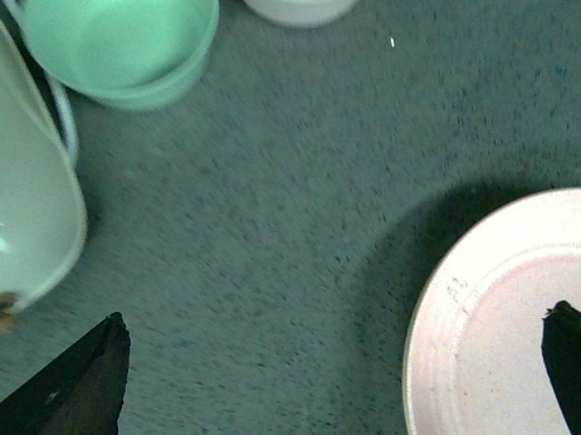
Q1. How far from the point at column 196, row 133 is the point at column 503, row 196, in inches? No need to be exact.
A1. 8

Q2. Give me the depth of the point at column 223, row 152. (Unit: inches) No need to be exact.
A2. 13

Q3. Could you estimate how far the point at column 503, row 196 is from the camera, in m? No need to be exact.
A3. 0.33

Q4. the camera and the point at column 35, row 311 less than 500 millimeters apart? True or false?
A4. true

